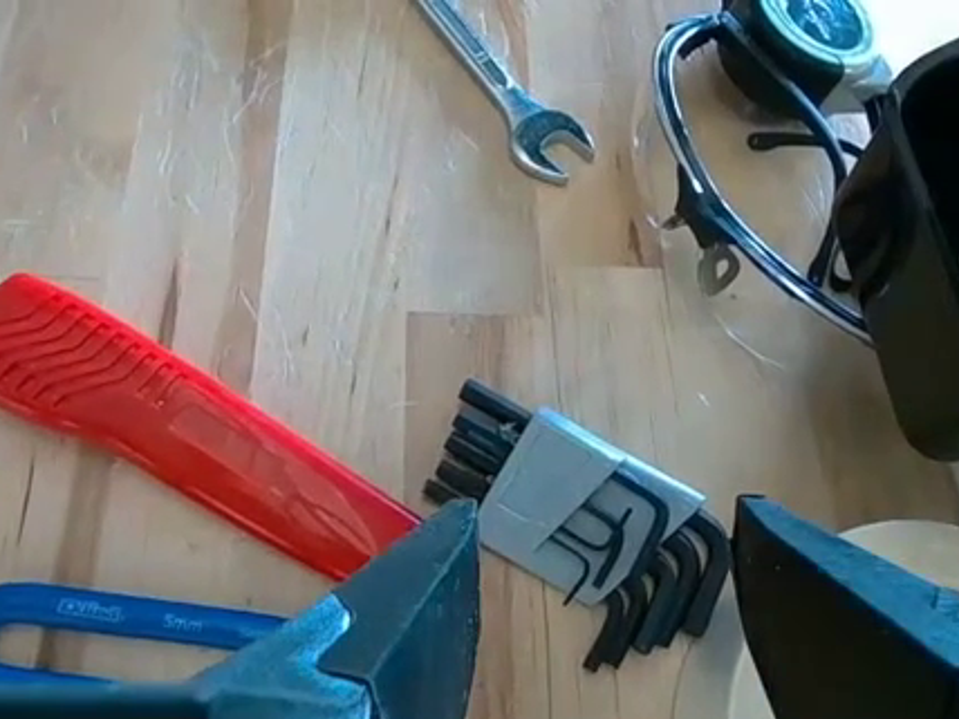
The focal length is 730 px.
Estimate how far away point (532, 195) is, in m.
0.252
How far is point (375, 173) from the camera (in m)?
0.244
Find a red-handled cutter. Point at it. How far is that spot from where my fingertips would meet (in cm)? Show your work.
Where the fingertips would meet: pixel (616, 529), depth: about 10.9 cm
Red-handled cutter: pixel (162, 428), depth: about 18.6 cm
Forward = object depth - fingertip depth = 18.6 - 10.9 = 7.7 cm
Right of the fingertips: about -10.9 cm
Down from the fingertips: about -1.3 cm
Total distance = sqrt(forward^2 + right^2 + down^2) = sqrt(7.7^2 + (-10.9)^2 + (-1.3)^2) = 13.4 cm
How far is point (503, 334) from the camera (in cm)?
23.0
